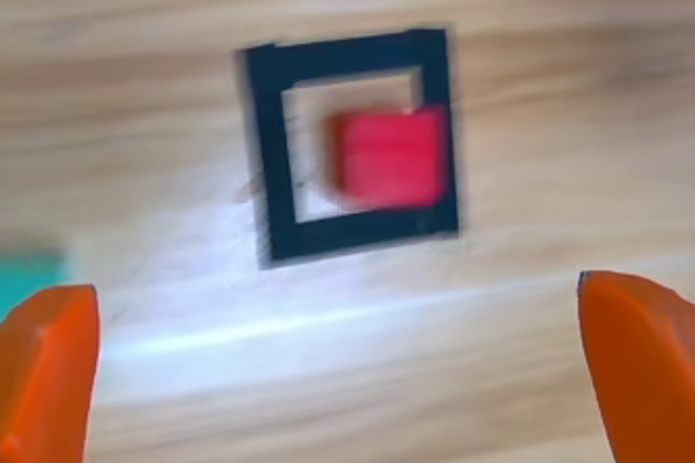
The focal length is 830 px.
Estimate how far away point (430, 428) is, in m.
0.43
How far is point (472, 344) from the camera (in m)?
0.42
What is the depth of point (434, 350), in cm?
42.0
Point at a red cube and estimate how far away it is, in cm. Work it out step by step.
Pixel: (386, 151)
Opposite edges: (334, 161), (443, 156)
Apparent span = sqrt((443 - 334)^2 + (161 - 156)^2) = 109 px
Real span ≈ 4.7 cm
Distance = focal length * real span / apparent span = 830 * 4.7 / 109 = 35.8 cm
